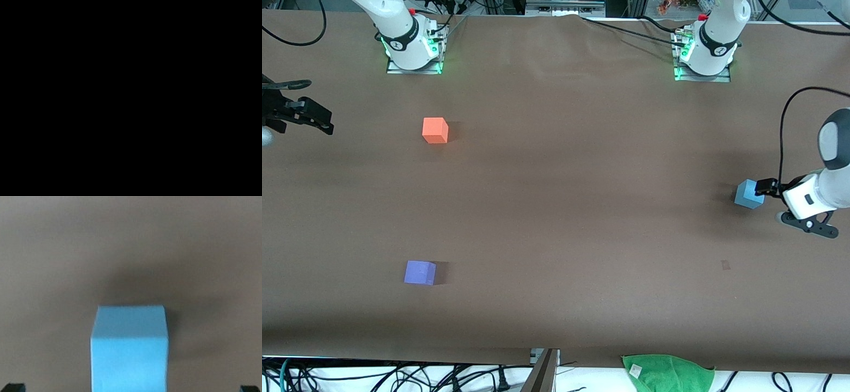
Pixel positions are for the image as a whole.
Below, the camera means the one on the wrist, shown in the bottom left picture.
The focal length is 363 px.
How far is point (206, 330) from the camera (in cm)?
33.6
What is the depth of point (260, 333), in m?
0.339
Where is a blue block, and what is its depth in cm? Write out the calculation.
Location: (130, 356)
Edges: (90, 357), (168, 356)
Size in pixels = sqrt((168 - 90)^2 + (357 - 356)^2) = 78 px
Real size ≈ 5.5 cm
Depth = focal length * real size / size in pixels = 363 * 5.5 / 78 = 25.6 cm
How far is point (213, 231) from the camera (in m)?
0.307
